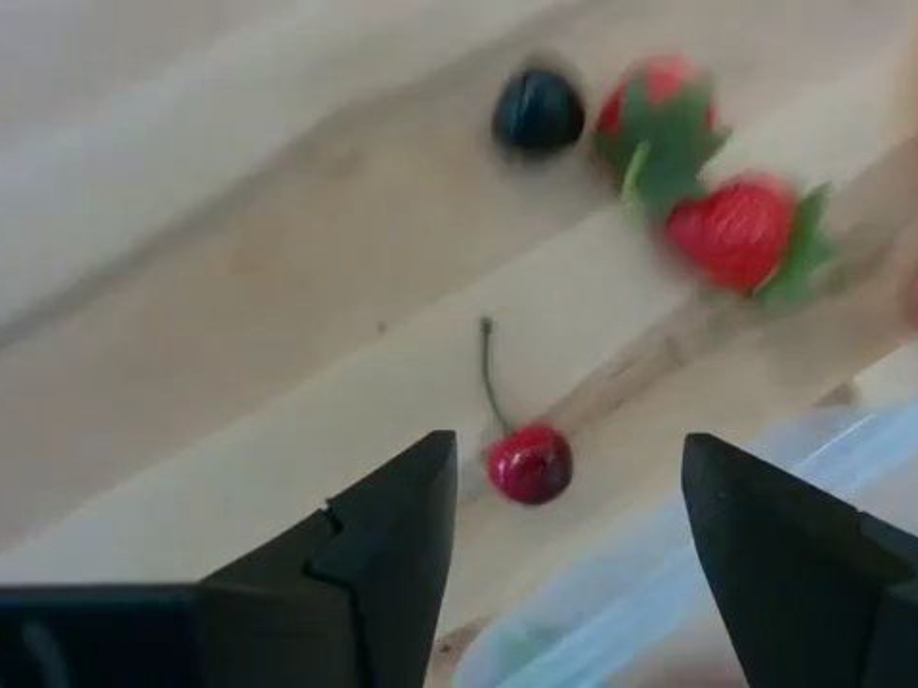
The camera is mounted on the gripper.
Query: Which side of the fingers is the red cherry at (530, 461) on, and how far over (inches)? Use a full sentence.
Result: Measured sideways from the fingers, the position of the red cherry at (530, 461) is 0.2 inches to the left.
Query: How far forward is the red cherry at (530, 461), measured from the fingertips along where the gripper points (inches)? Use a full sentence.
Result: In the gripper's forward direction, the gap from the tips to the red cherry at (530, 461) measures 2.7 inches.
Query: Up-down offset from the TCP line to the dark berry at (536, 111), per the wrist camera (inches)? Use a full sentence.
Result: The gripper's vertical error to the dark berry at (536, 111), expressed in its own frame, is 2.3 inches up.
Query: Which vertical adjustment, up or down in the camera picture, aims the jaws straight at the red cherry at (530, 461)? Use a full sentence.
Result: Going by the hand-eye camera, the hand must shift toward the red cherry at (530, 461) down.
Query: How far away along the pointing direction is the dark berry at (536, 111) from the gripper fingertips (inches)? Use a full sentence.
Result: The approach-axis offset between the TCP and the dark berry at (536, 111) is 3.5 inches.
